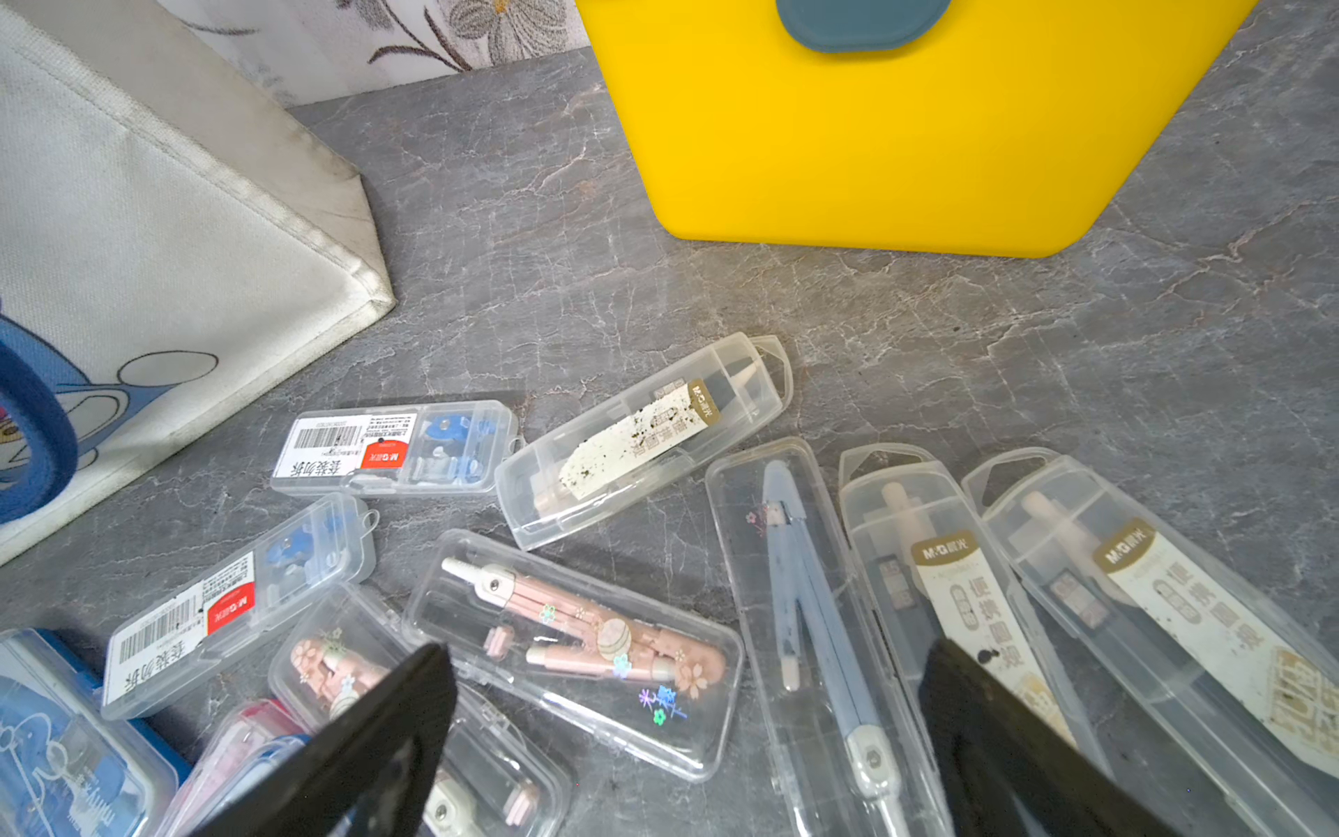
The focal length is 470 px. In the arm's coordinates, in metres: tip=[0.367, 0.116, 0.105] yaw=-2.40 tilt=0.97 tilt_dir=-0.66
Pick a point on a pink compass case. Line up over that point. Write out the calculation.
Pink compass case: at (581, 651)
Spot straight below the gripper: (739, 676)
Offset right in the image ≈ -0.060 m
Offset up in the image ≈ 0.007 m
Image right, in the arm's axes = (cos(yaw), sin(yaw)) = (cos(-2.40), sin(-2.40)) = (-0.737, -0.675)
Image up, in the arm's axes = (-sin(yaw), cos(yaw)) = (0.675, -0.737)
Move = offset right * image right + offset up * image up = -0.060 * (-0.737, -0.675) + 0.007 * (0.675, -0.737) = (0.049, 0.035) m
Goal = tip + move = (0.367, 0.116) + (0.049, 0.035) = (0.416, 0.151) m
Length of the move = sqrt(0.049^2 + 0.035^2) = 0.060 m
Lined up already (within 0.02 m)? 0.060 >= 0.02, so no
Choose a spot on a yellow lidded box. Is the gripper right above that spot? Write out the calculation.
Yellow lidded box: at (907, 131)
Spot straight below the gripper: (739, 676)
Offset right in the image ≈ 0.079 m
Offset up in the image ≈ 0.163 m
Image right, in the arm's axes = (cos(yaw), sin(yaw)) = (cos(-2.40), sin(-2.40)) = (-0.737, -0.675)
Image up, in the arm's axes = (-sin(yaw), cos(yaw)) = (0.675, -0.737)
Move = offset right * image right + offset up * image up = 0.079 * (-0.737, -0.675) + 0.163 * (0.675, -0.737) = (0.052, -0.173) m
Goal = tip + move = (0.367, 0.116) + (0.052, -0.173) = (0.419, -0.057) m
Length of the move = sqrt(0.052^2 + (-0.173)^2) = 0.181 m
Lined up (within 0.02 m)? 0.181 >= 0.02, so no
